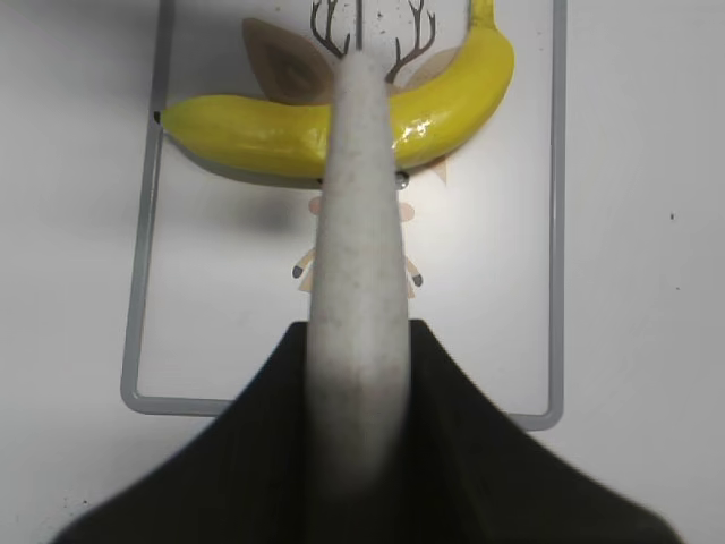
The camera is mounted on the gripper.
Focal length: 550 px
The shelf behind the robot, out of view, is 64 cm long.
1. How much distance lies between the point located at (357, 260) and the banana located at (248, 130), point to point (inches)?
7.2
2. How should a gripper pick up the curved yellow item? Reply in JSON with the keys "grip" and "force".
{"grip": "close across the middle of its body", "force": "gentle"}
3. Could you work out the distance between point (117, 372) and point (40, 329) (inches)?
1.8
4. Distance of the banana located at (248, 130) from the lens (inches)?
10.5
5. From where this photo was taken, how far away is the point located at (357, 260) (inches)?
4.0
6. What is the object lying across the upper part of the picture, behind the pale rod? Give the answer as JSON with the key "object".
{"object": "banana"}
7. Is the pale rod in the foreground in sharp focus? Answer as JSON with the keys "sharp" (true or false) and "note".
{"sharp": false, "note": "the near end of the rod looks blurry"}
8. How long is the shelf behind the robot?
The shelf behind the robot is 64 cm long.
